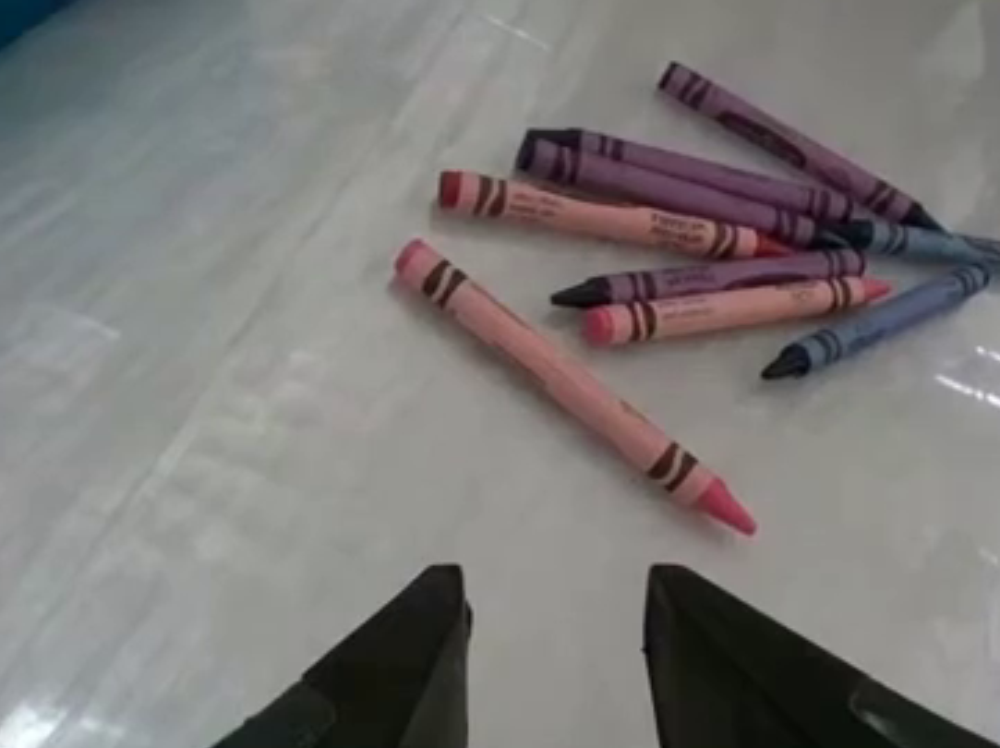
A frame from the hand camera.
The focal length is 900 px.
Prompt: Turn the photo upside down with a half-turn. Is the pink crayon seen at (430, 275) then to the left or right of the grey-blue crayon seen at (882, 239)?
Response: Right.

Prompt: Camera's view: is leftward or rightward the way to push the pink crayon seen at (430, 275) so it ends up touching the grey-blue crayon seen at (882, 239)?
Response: Rightward.

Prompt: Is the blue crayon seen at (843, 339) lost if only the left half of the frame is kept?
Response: Yes.

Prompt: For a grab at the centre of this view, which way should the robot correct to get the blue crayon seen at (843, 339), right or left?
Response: Right.

